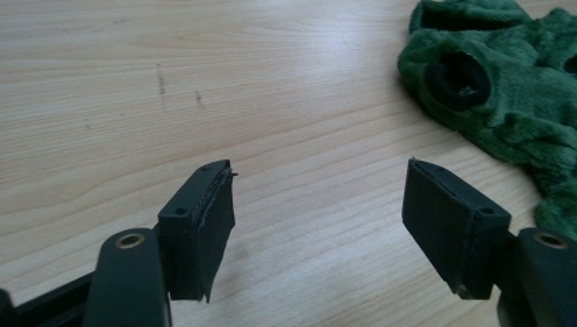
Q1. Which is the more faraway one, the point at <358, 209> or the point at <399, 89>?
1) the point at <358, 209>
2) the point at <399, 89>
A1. 2

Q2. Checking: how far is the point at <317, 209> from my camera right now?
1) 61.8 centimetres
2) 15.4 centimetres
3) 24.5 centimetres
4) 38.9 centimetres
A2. 2

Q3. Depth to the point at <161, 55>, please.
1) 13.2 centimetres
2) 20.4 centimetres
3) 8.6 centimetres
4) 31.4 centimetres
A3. 2

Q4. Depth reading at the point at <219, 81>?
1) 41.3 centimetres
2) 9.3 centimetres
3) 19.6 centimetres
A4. 3

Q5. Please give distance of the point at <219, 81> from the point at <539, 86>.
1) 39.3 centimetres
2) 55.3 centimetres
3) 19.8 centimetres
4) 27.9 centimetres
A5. 3

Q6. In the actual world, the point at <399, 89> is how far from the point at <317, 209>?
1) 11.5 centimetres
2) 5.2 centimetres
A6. 1

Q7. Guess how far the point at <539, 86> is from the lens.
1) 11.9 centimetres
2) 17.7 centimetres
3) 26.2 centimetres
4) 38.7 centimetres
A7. 2

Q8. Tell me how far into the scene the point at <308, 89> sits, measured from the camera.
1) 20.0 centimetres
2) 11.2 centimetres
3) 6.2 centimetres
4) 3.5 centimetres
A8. 1

